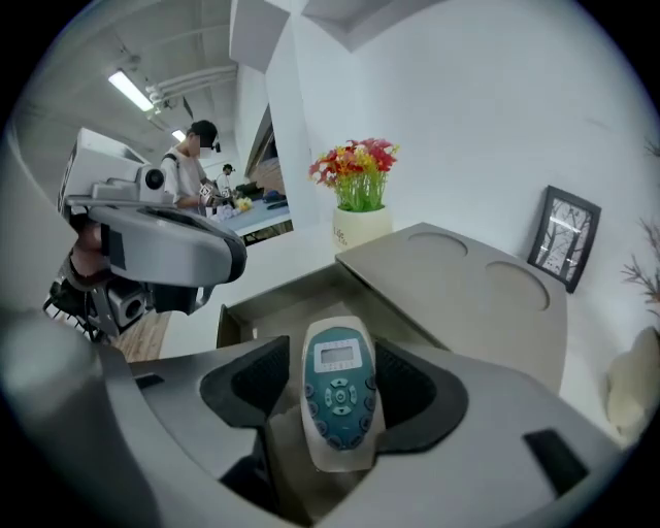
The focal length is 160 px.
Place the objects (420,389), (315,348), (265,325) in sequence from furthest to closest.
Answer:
1. (265,325)
2. (315,348)
3. (420,389)

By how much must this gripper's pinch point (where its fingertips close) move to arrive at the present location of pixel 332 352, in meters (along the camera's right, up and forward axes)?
(0.007, -0.018, 0.007)

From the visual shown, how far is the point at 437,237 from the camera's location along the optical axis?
0.201 meters

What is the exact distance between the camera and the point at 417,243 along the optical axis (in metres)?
0.194

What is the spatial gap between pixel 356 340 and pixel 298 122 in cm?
57.5

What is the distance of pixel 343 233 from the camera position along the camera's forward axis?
0.275 meters

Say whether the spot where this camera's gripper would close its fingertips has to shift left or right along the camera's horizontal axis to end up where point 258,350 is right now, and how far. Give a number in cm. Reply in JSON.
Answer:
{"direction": "left", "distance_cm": 2.8}

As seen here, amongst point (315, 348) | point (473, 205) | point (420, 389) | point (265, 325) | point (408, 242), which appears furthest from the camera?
point (473, 205)

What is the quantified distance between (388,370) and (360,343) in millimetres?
48

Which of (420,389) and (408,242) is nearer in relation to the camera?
(420,389)

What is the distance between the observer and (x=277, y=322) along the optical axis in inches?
6.81

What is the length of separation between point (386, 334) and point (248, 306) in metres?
0.156

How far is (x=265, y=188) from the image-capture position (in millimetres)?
2240

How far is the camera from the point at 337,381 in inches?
3.64

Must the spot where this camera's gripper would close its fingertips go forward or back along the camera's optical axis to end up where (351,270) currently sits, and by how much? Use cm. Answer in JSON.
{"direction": "forward", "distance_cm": 6.2}

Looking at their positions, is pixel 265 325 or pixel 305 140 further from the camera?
pixel 305 140

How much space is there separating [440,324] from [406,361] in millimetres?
56

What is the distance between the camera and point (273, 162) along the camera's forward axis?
82.2 centimetres

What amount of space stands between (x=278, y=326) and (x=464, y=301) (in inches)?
7.42

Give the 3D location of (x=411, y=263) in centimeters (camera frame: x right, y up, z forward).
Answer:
(8.8, -0.1, 16.1)

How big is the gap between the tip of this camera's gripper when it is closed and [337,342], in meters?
0.022

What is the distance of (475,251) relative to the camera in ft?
0.522

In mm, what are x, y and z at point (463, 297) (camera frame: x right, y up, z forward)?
(113, -30, 110)

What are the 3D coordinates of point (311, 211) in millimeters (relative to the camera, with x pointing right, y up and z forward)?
(-75, 186, 551)

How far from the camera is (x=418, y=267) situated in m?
0.153

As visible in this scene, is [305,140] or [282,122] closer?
[305,140]

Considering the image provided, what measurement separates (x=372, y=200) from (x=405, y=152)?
24.8cm
